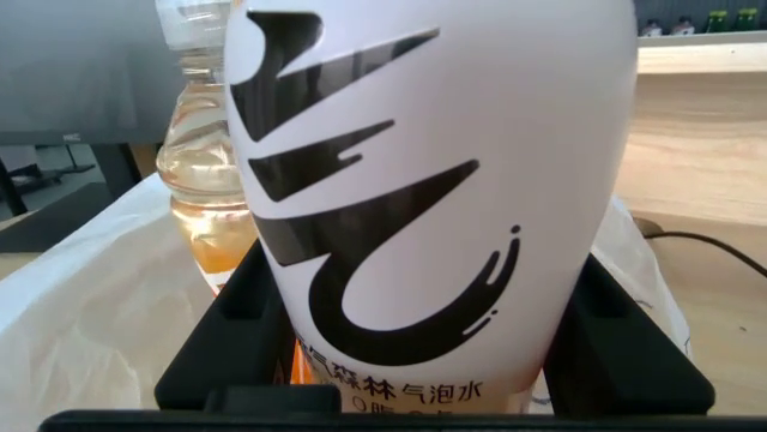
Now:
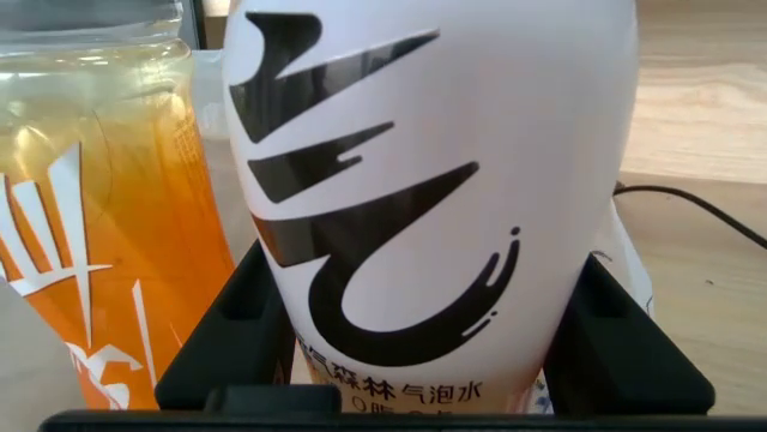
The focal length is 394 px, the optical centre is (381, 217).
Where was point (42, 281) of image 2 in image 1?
hidden
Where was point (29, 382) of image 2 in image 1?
hidden
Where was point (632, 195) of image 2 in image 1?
[669, 240]
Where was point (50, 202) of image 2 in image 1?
hidden
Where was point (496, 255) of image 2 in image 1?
on the gripper
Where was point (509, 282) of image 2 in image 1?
on the gripper
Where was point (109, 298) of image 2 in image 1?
hidden
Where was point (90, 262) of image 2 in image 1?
hidden
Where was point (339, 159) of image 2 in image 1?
on the gripper
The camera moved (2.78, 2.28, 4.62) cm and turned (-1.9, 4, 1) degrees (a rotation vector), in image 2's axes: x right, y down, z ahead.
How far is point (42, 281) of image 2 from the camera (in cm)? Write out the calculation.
Match in image 1: hidden, so can't triangulate
Depth by eye ≈ 10.2 cm
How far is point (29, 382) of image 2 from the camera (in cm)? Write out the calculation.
Match in image 1: hidden, so can't triangulate
Depth by eye ≈ 16.5 cm
